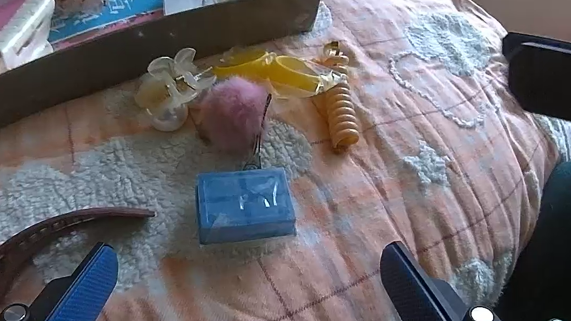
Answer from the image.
I need the width of the blue case. Use meters.

0.043

Which is the more distant of the blue case and the pink pompom?

pink pompom

is the pink pompom over 0.015 metres wide

Yep.

Camera-wise, the brown hair clip or the dark shallow box, which is closer?

brown hair clip

